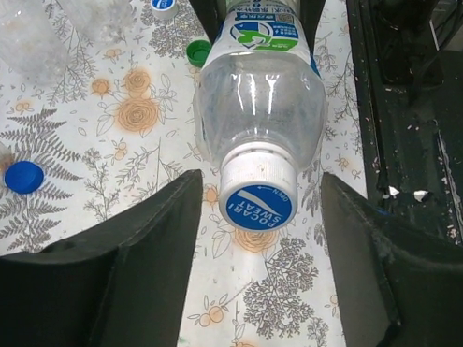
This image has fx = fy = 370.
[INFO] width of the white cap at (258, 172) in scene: 28 mm
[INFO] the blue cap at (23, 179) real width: 34 mm
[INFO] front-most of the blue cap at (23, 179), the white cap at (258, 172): The white cap
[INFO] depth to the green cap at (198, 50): 418 mm
